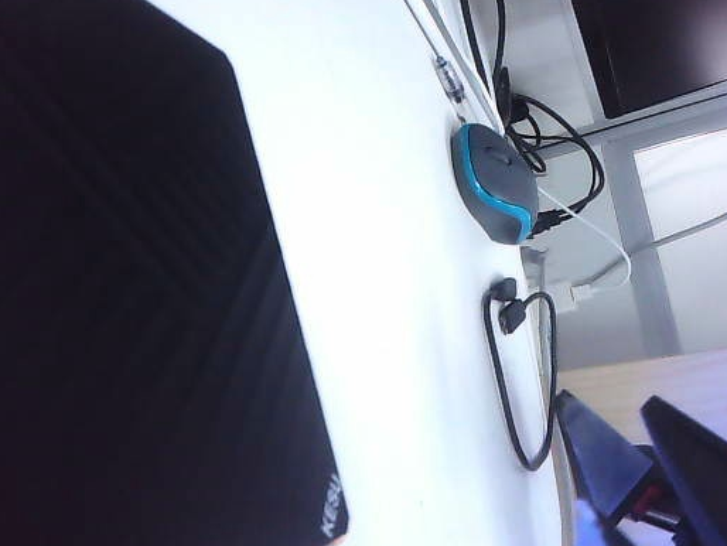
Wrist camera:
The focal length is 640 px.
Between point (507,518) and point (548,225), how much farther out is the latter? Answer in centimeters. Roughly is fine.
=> 33 cm
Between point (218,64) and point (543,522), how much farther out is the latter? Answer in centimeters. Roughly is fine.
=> 23 cm
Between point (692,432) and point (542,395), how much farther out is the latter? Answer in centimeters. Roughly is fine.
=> 22 cm
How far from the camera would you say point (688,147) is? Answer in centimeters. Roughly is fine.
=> 70 cm
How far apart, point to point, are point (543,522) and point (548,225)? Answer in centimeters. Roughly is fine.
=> 34 cm
